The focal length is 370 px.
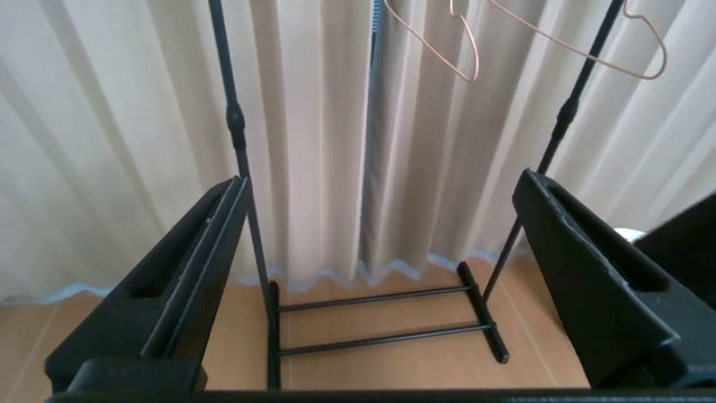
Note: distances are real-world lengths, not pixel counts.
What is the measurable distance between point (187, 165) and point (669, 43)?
1.339 meters

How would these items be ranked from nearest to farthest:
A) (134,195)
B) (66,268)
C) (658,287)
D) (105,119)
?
(658,287) → (105,119) → (134,195) → (66,268)

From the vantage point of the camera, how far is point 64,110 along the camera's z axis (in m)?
0.872

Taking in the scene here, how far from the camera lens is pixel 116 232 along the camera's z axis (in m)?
1.172

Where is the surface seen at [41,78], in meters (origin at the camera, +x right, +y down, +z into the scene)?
(-0.706, -0.271, 0.818)

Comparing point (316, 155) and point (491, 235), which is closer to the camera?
point (316, 155)

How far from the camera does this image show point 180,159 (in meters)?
1.001

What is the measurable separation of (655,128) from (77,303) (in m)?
2.096

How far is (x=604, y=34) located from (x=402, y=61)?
1.348 feet

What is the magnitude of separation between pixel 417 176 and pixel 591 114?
571 mm

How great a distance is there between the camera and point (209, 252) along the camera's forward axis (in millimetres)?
149

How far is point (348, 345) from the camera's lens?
123.5cm

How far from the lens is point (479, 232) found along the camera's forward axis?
1501 mm

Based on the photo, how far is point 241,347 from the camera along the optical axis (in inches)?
48.37

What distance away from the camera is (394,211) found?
1.251 metres

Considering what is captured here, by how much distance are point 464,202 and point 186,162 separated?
0.908 m

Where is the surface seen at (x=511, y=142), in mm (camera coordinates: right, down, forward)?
(521, -190, 1219)

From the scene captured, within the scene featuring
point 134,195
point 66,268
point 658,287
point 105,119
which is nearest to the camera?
point 658,287

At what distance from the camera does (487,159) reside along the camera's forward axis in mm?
1153

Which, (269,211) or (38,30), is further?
(269,211)

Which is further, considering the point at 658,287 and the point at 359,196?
the point at 359,196

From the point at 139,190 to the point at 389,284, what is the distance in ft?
3.041

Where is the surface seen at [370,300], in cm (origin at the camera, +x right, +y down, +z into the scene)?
(5.8, 37.8, 137.5)
